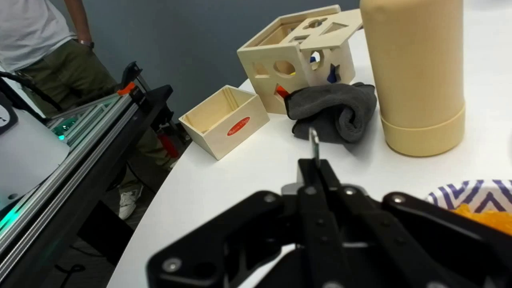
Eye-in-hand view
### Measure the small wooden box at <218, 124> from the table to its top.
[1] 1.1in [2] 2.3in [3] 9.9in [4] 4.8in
2

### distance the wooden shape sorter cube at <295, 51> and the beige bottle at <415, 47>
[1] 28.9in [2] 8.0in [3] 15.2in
2

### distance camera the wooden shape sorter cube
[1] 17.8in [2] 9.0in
1

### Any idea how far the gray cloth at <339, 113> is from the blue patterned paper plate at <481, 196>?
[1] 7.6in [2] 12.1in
1

